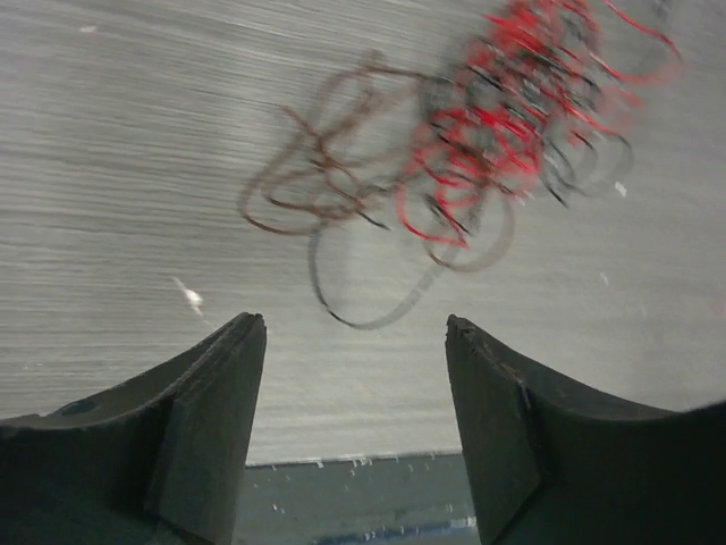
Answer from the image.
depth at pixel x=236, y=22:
20.6 cm
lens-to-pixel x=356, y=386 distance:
26.8 cm
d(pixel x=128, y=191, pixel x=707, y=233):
39.2 cm
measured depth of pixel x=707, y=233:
33.4 cm
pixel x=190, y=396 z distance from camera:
8.5 cm
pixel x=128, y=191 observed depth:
20.7 cm
